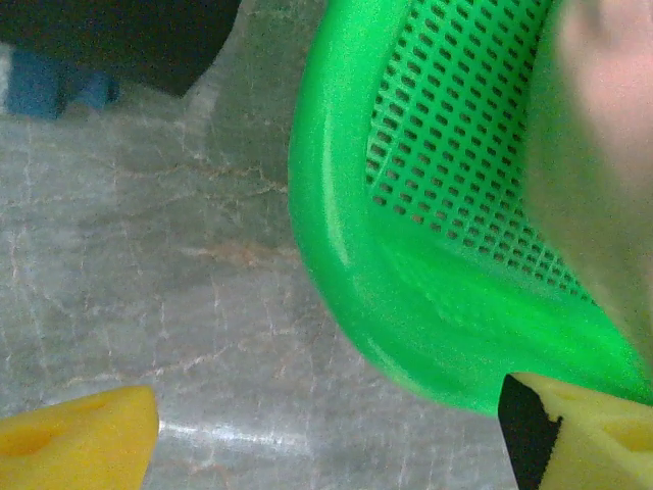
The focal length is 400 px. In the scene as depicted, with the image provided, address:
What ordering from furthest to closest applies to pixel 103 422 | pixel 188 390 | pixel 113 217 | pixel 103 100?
pixel 188 390, pixel 113 217, pixel 103 100, pixel 103 422

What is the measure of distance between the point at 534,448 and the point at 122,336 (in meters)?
0.147

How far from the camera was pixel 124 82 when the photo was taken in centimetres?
14.3

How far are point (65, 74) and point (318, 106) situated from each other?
3.38 inches

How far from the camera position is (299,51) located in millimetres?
163

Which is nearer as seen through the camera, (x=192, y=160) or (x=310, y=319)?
(x=192, y=160)

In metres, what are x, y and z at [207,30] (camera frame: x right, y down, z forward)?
(-0.024, -0.046, 0.085)

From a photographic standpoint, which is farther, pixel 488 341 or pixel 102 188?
pixel 102 188

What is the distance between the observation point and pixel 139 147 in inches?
5.86

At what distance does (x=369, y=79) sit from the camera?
7.4cm

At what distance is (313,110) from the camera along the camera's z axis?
2.84 inches

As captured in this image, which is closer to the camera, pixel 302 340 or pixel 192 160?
pixel 192 160

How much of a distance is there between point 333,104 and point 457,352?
67mm

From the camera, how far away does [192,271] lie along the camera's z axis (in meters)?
0.165

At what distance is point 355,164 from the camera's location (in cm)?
7.6

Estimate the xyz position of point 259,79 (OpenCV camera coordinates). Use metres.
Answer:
(-0.025, -0.067, 0.160)

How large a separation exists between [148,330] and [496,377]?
0.131 metres

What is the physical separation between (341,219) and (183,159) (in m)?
0.102

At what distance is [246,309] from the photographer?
17.8cm

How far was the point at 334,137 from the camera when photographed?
0.240ft

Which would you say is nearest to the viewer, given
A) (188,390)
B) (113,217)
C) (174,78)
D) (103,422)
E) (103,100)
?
(103,422)

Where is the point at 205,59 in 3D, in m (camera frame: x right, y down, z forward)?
(-0.028, -0.044, 0.095)
